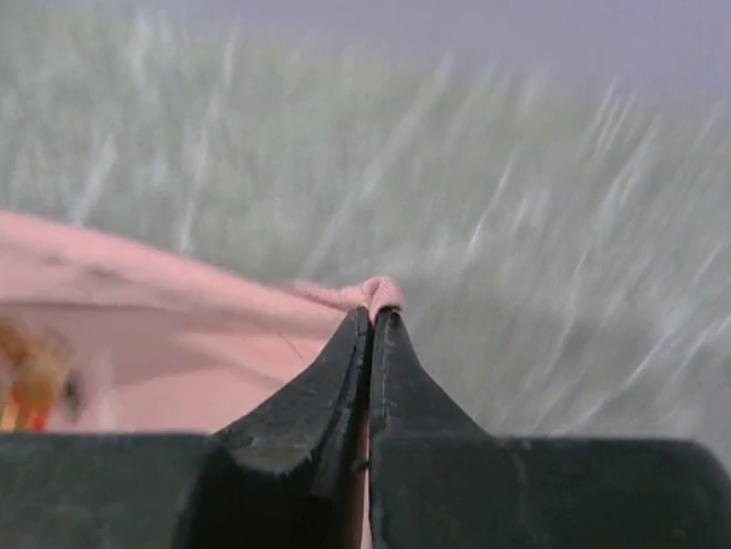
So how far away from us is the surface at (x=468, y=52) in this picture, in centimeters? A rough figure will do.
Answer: 61 centimeters or so.
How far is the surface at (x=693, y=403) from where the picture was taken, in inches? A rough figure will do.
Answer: The camera is 18 inches from the surface at (x=693, y=403).
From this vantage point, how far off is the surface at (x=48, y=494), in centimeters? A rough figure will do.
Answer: 3 centimeters from the camera.
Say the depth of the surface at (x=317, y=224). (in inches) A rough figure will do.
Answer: Around 22 inches.
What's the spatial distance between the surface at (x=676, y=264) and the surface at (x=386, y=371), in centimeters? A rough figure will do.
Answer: Close to 47 centimeters.
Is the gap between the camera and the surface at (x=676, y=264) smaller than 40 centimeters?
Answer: no
